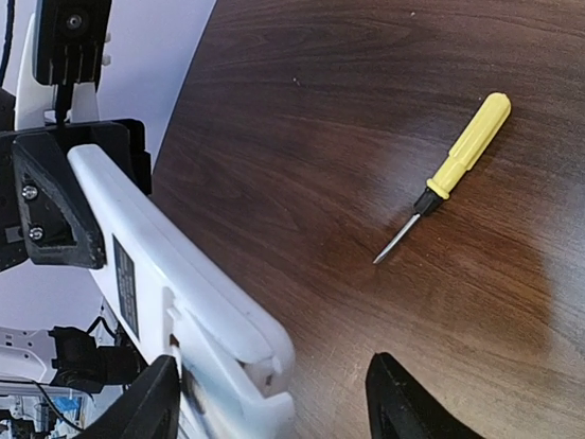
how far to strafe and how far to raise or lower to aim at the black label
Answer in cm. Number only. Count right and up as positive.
(-4.5, +2.3)

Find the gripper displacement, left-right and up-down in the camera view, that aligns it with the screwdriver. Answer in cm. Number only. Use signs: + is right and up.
(+14.1, +4.5)

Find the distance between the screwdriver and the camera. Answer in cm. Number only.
19.9

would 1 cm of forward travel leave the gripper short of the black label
yes

